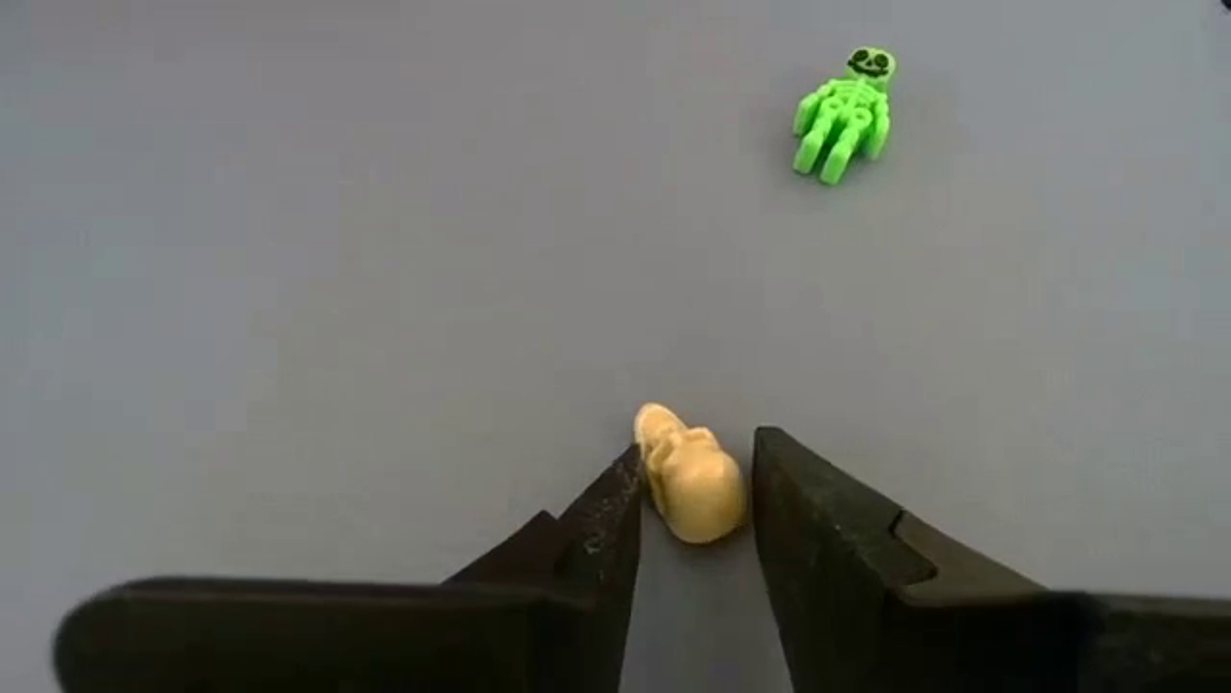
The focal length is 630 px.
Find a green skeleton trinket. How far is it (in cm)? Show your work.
Pixel: (845, 116)
Endpoints: (798, 110), (890, 119)
Span in the image = √((890 − 798)² + (119 − 110)²) = 92 px
Actual span ≈ 1.9 cm
Depth = focal length × actual span / span in the image = 630 × 1.9 / 92 = 13.0 cm
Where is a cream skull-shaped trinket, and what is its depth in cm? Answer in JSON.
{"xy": [691, 484], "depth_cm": 9.6}
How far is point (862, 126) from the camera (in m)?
0.13
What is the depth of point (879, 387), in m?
0.12
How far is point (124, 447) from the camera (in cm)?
11.4
